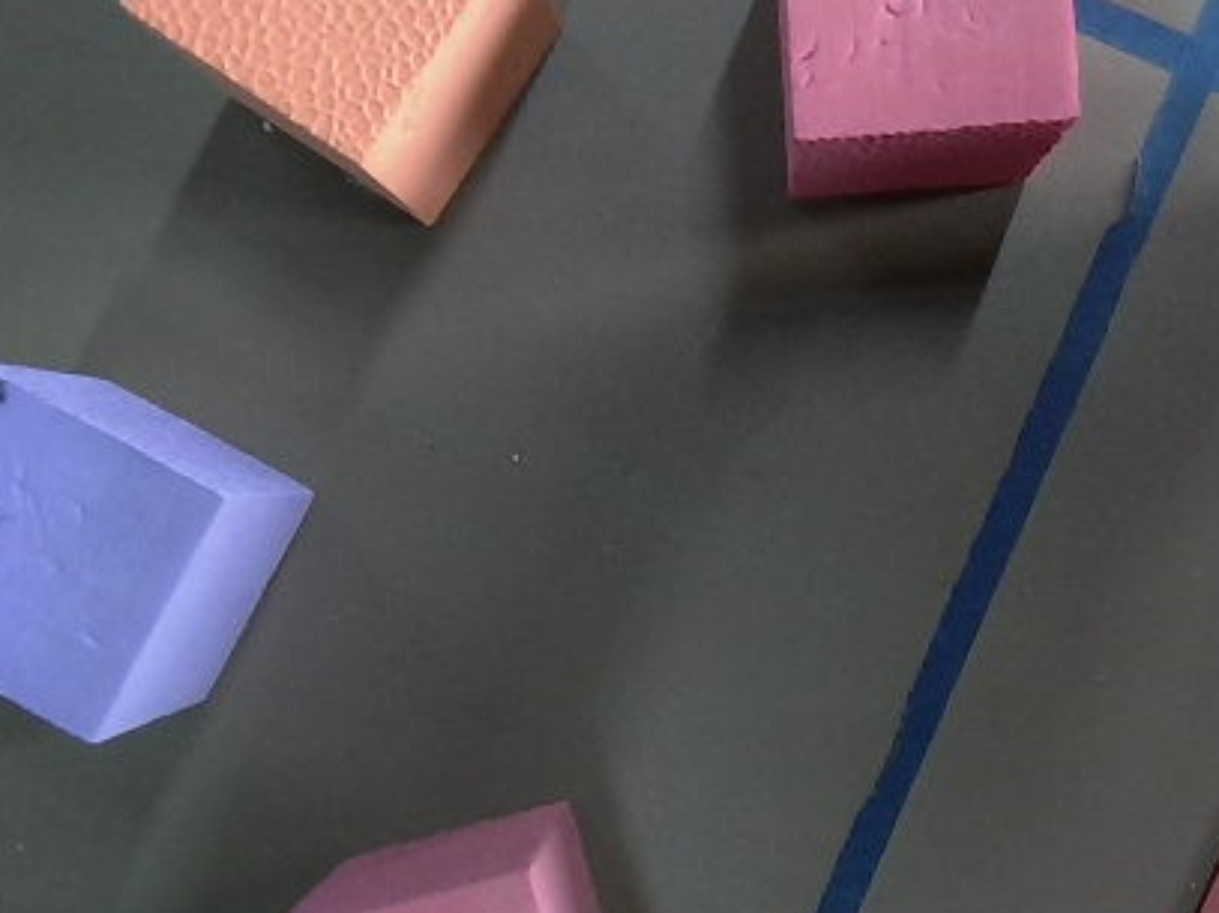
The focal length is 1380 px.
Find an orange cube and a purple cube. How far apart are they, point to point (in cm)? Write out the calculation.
Orange cube: pixel (366, 1), depth ≈ 28.2 cm
Purple cube: pixel (82, 552), depth ≈ 28.6 cm
Offset across the image ≈ 12.7 cm
Depth offset = 28.6 − 28.2 = 0.4 cm
Straight-line distance = √(offset across the image² + depth offset²) = √(12.7² + 0.4²) = 12.7 cm
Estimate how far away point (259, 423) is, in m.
0.342
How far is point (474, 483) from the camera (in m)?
0.343
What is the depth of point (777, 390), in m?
0.343
